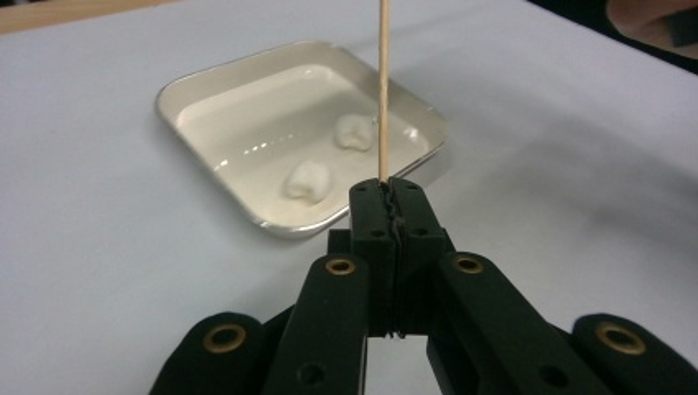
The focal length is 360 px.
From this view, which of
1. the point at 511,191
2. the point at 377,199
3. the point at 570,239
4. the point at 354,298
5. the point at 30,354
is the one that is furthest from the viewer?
the point at 511,191

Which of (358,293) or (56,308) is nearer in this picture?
(358,293)

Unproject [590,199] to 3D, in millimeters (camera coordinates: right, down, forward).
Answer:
(164, 1, 241)

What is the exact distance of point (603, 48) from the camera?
39.9cm

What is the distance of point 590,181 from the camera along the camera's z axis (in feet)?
0.829

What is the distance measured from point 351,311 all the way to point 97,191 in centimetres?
19.6

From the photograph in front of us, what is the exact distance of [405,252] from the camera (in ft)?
0.256

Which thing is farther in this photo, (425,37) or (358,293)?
(425,37)

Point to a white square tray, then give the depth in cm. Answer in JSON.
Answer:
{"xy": [176, 86], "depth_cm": 23.5}

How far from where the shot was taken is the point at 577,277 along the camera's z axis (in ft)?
0.658

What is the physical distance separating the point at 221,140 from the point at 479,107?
0.204 metres

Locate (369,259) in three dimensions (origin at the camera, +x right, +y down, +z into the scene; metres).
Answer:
(0.004, 0.013, 0.078)

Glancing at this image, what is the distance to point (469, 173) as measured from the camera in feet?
0.797

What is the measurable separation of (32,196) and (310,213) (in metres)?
0.148

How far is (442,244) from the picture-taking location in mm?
78

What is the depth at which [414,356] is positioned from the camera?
0.162 m

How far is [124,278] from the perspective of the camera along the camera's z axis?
0.549 ft

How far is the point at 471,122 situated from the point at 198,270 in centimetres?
22.1

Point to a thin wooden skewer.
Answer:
(382, 91)
